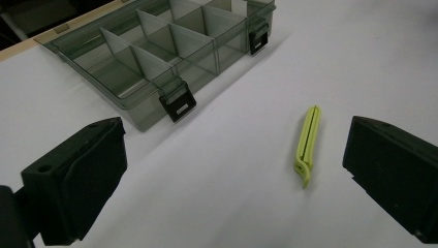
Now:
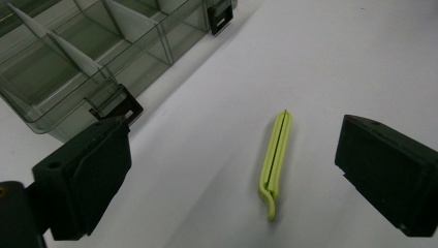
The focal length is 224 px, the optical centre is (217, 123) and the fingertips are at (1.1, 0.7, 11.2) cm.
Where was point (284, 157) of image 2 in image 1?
[315, 139]
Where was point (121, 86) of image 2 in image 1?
[184, 82]
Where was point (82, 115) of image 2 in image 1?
[153, 101]
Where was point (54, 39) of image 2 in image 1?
[133, 50]
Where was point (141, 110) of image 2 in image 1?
[194, 104]
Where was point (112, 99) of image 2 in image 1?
[176, 91]
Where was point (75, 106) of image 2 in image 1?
[151, 92]
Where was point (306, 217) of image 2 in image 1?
[337, 188]
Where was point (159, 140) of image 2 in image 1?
[209, 127]
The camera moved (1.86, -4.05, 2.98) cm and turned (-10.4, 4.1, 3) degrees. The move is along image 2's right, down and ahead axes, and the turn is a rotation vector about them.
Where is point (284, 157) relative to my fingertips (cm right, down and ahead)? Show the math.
Same point in image 1: (315, 139)
Lens distortion: small
Corrected for the turn = (315, 139) rotated by (10.4, -4.1, -3) degrees = (297, 94)
Shift in y = 94 - 157 = -63 px
Pixels from centre = 94 - 123 = -29 px
Depth = (focal length * move down - pixels from centre * move ahead) / shift = (224 * (-4.05) - (-29) * 2.98) / (-63) = (-907.2 - (-86.42)) / (-63) = -820.78 / (-63) = 13.0 cm
Right of the camera = (x - centre x) * depth / focal length = (284 - 217) * 13.0 / 224 = 3.9 cm
Down from the camera = (y - centre y) * depth / focal length = (157 - 123) * 13.0 / 224 = 2.0 cm
From the fingertips = (right, down, depth) - fingertips = (3.9, 2.0, 13.0) - (1.1, 0.7, 11.2) = (2.8, 1.3, 1.8) cm
Would closing now pinch that exact spot? maybe
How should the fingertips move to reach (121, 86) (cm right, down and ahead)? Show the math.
Same point in image 1: (184, 82)
Lens distortion: small
Corrected for the turn = (184, 82) rotated by (10.4, -4.1, -3) degrees = (162, 40)
Shift in y = 40 - 86 = -46 px
Pixels from centre = 40 - 123 = -83 px
Depth = (focal length * move down - pixels from centre * move ahead) / shift = (224 * (-4.05) - (-83) * 2.98) / (-46) = (-907.2 - (-247.34)) / (-46) = -659.86 / (-46) = 14.3 cm
Right of the camera = (x - centre x) * depth / focal length = (121 - 217) * 14.3 / 224 = -6.1 cm
Down from the camera = (y - centre y) * depth / focal length = (86 - 123) * 14.3 / 224 = -2.4 cm
From the fingertips = (right, down, depth) - fingertips = (-6.1, -2.4, 14.3) - (1.1, 0.7, 11.2) = (-7.2, -3.1, 3.1) cm
Would closing now pinch that exact spot? no
